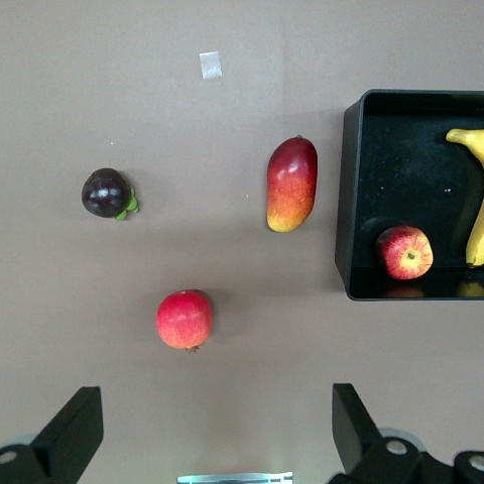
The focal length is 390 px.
Which way, left or right, would the oblong red mango-like fruit at 293,160 travel in the picture if someone kicked it straight at the apple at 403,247?
right
If the image is cropped to the columns between its left edge and the oblong red mango-like fruit at 293,160's center, is the apple's center inside the crop?
no
Starting a slow upward pan at the bottom of the picture, which would a viewer see before the other: the oblong red mango-like fruit at 293,160 or the apple?
the apple
In photo terms, if a rope tied to the box at 403,176 is pulled leftwards, does the box at 403,176 move away from the centre or toward the centre?
toward the centre
